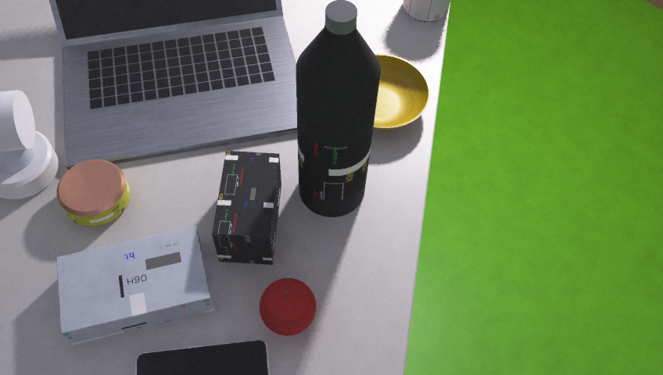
[request] Checking: how far is the box at <248, 208> from my camera right now in cm? Just the number.
[reply] 76.5
[request] Checking: how far is the bottle at <335, 113> from my camera right now in cm? Just the number.
[reply] 66.5
[request] Checking: how far is the laptop at <172, 76> from my camera right now in cm? Just the number.
[reply] 95.1
[request] Checking: how far is the spot at pixel <553, 80> from my camera right now in cm? Just the number.
[reply] 221.9
[request] Checking: how far is the spot at pixel <136, 237> from my camera right now in cm? Just the number.
[reply] 82.2
[request] Checking: how far is the spot at pixel <302, 174> from my camera right now in cm? Just the number.
[reply] 79.8
